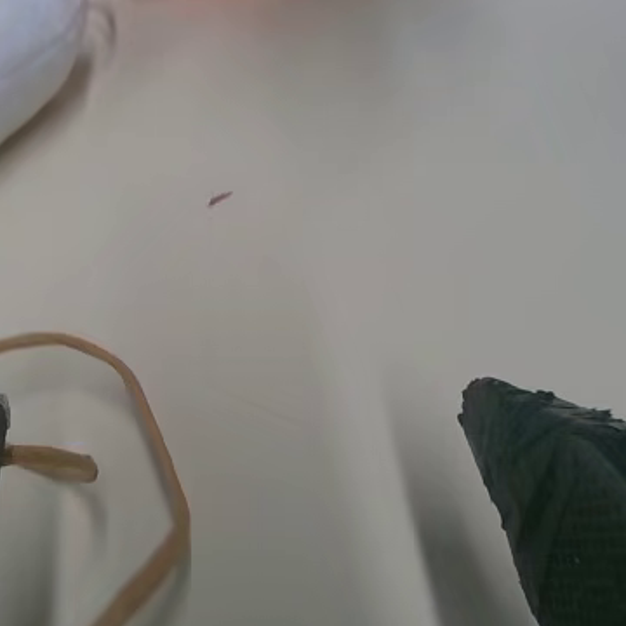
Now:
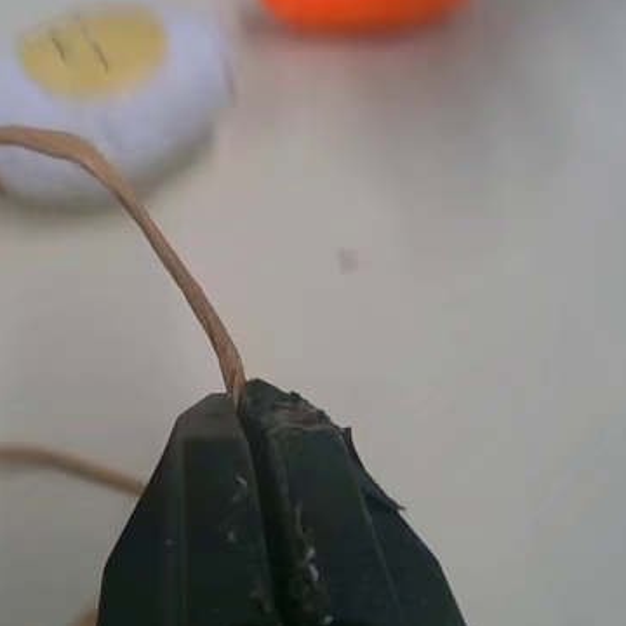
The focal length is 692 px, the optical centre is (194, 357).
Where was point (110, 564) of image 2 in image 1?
on the gripper
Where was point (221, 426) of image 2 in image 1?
on the gripper
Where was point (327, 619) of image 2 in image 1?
on the gripper
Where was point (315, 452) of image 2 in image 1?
on the gripper
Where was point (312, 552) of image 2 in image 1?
on the gripper
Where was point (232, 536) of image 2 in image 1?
on the gripper
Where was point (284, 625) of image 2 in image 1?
on the gripper
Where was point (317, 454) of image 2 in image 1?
on the gripper
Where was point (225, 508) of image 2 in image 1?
on the gripper
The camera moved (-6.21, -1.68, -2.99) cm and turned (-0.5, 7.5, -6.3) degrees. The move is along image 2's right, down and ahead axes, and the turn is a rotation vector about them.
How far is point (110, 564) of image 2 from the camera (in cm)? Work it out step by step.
Match in image 1: it moves with the camera, so can't triangulate
Depth ≈ 6.8 cm
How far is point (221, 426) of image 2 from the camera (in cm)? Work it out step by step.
Match in image 1: it moves with the camera, so can't triangulate
Depth ≈ 7.9 cm
